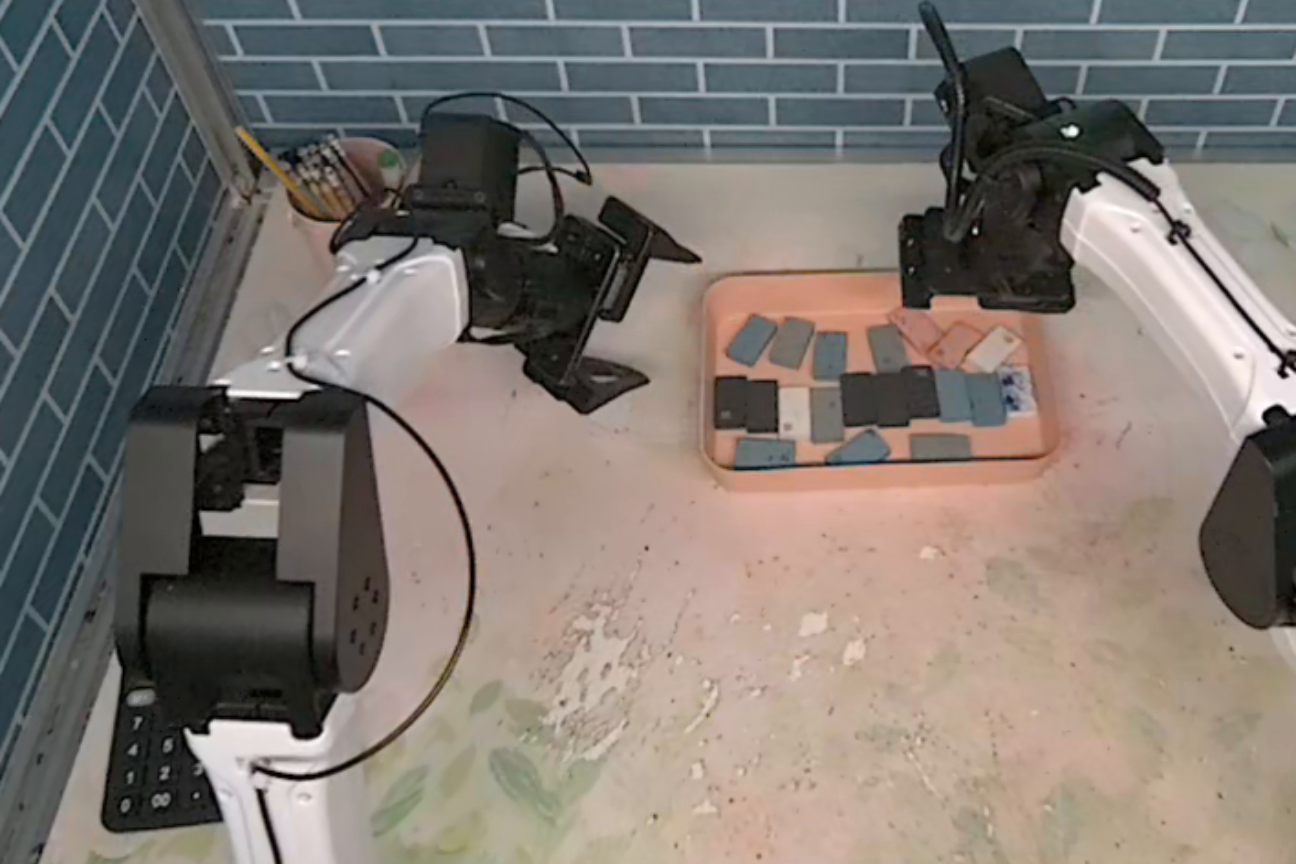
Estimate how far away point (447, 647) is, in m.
0.939
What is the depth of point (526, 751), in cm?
88.9
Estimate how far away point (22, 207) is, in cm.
94.3
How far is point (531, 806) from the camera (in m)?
0.869
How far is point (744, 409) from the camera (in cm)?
104.9
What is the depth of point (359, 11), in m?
1.144
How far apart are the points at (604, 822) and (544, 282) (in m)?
0.347
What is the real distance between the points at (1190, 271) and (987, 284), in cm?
19.6
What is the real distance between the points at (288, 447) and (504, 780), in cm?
42.7
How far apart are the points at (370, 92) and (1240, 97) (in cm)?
78.7
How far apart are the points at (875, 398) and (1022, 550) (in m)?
0.165
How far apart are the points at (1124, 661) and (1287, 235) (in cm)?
44.2
